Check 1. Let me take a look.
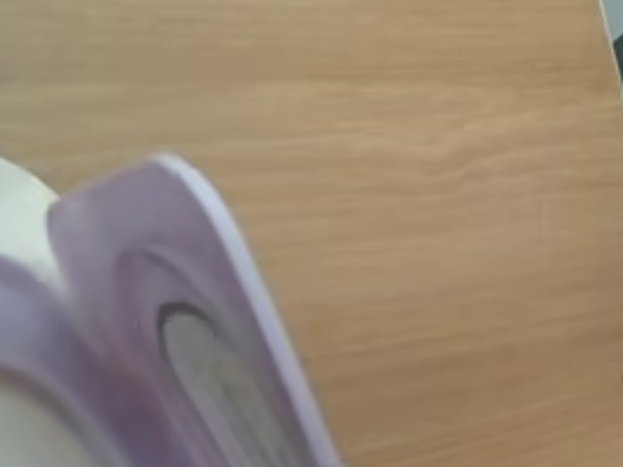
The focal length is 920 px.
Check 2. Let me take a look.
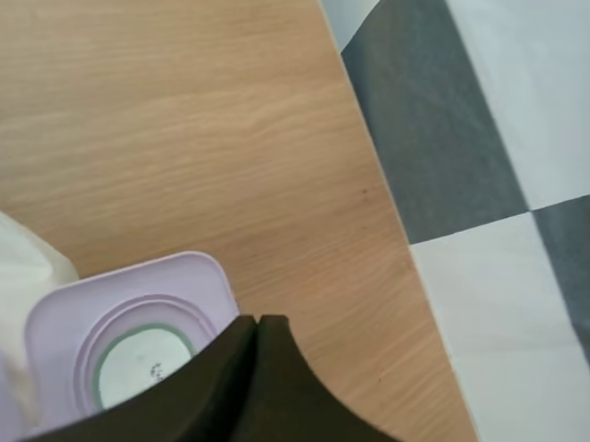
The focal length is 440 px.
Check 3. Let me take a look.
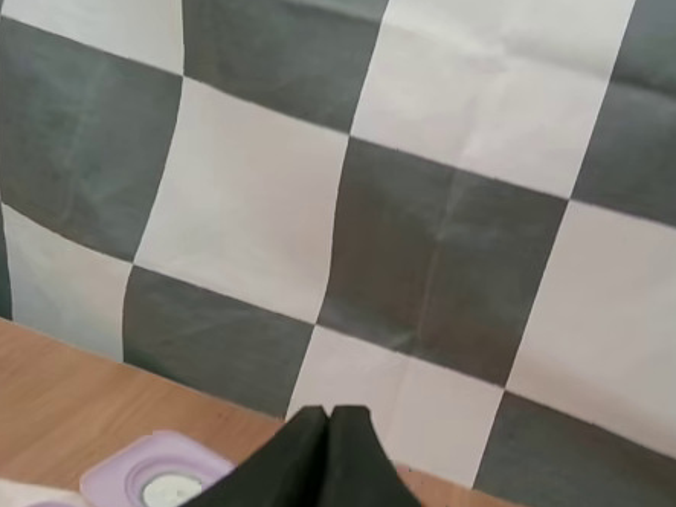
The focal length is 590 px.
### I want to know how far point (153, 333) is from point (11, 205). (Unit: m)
0.172 m

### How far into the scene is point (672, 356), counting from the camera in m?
0.380 m

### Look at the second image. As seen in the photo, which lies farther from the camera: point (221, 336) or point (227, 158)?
Point (227, 158)

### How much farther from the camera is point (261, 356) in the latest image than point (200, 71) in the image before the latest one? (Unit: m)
0.231 m

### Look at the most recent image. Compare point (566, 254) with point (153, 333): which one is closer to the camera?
Point (566, 254)

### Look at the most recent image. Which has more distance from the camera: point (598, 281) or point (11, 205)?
Point (11, 205)

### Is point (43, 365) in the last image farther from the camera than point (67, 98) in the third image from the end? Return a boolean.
True

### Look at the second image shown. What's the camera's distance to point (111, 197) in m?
0.218 m

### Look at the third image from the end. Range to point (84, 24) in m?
0.237 m

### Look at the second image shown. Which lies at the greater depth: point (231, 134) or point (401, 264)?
Point (401, 264)

